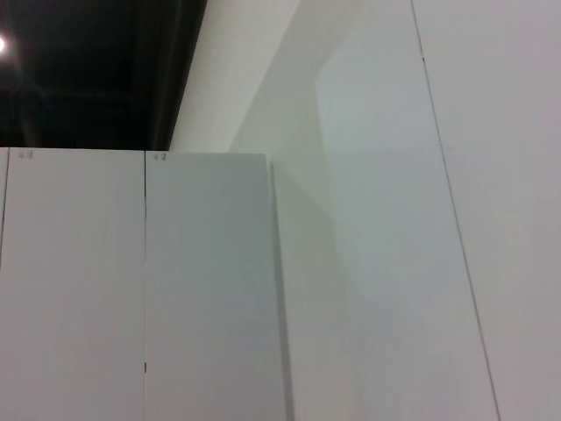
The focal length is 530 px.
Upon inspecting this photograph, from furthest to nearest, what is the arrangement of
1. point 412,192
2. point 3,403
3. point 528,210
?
point 3,403, point 412,192, point 528,210

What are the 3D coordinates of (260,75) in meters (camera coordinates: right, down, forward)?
(-0.077, -0.412, 1.606)

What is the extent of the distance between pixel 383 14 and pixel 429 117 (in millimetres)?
237

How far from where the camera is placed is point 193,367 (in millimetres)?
1281

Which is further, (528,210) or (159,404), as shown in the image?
(159,404)

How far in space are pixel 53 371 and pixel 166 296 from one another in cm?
29.7

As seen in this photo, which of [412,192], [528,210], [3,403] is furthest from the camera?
[3,403]

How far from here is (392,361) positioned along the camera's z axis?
0.868 m

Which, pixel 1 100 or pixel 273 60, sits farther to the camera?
pixel 1 100

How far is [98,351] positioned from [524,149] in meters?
1.031

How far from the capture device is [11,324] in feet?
4.008

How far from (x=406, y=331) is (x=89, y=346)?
0.776m

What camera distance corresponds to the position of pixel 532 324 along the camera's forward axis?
595 millimetres

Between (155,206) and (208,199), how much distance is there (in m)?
0.141

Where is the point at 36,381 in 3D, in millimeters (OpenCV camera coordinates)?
(-555, 375, 1190)

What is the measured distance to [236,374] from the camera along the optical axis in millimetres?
1298

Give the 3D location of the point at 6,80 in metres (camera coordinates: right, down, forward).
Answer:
(-1.951, -0.921, 3.736)

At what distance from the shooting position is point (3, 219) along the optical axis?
4.279ft

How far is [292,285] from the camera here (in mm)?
1329

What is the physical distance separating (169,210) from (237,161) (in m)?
0.240

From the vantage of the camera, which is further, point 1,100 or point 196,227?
point 1,100

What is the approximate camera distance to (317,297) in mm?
1165

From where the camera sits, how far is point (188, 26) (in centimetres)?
277.1
